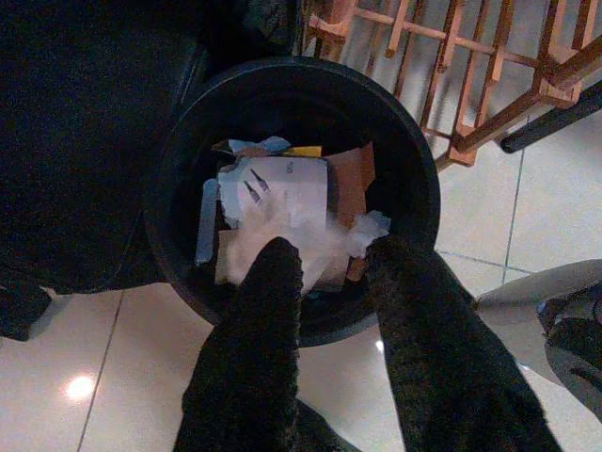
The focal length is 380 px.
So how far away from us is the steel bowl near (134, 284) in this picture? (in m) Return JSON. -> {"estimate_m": null}
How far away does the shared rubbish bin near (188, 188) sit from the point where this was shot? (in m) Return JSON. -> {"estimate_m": 0.388}
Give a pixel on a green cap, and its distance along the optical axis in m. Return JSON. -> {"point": null, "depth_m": null}
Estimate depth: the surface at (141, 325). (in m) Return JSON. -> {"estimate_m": 0.552}
